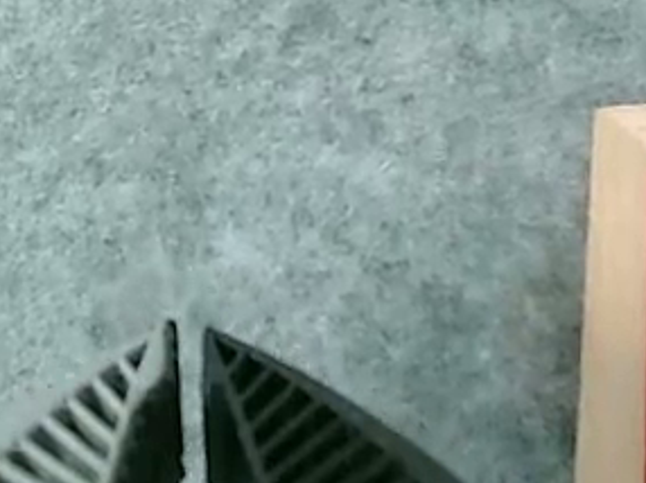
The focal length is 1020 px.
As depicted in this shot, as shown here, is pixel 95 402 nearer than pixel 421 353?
Yes

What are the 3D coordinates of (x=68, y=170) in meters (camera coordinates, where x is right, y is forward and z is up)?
(-0.048, 0.191, 0.013)

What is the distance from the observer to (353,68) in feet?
0.587

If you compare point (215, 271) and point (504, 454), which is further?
point (215, 271)

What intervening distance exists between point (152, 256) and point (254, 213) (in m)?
0.020

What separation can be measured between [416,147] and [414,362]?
36 millimetres

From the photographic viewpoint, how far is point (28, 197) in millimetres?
192

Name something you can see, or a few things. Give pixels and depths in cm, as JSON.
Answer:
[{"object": "tray", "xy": [620, 362], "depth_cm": 14.0}]

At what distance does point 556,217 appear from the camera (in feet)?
0.519

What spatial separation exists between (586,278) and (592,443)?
0.98 inches

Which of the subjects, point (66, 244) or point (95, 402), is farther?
point (66, 244)

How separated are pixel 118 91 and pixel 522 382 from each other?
3.72 inches

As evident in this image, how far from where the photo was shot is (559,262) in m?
0.156

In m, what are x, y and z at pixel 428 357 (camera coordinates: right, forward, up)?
(0.016, 0.157, -0.018)

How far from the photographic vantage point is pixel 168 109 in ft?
0.618

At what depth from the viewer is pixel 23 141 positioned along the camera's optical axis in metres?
0.197

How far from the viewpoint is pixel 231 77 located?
0.611 ft

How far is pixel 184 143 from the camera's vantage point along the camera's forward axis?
185 millimetres
